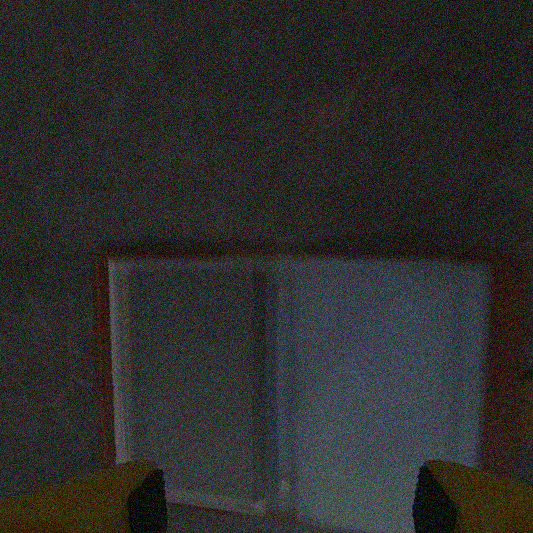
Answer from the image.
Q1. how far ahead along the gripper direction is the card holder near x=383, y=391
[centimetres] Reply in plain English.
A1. The approach depth from the fingertips to the card holder near x=383, y=391 is about 6.7 cm.

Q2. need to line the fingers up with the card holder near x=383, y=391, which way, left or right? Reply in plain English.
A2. Compared with the jaws, the card holder near x=383, y=391 is off to the right.

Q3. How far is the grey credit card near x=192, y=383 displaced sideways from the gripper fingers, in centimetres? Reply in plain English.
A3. The left/right displacement of the grey credit card near x=192, y=383 relative to the tool tip is 3.6 cm to the left.

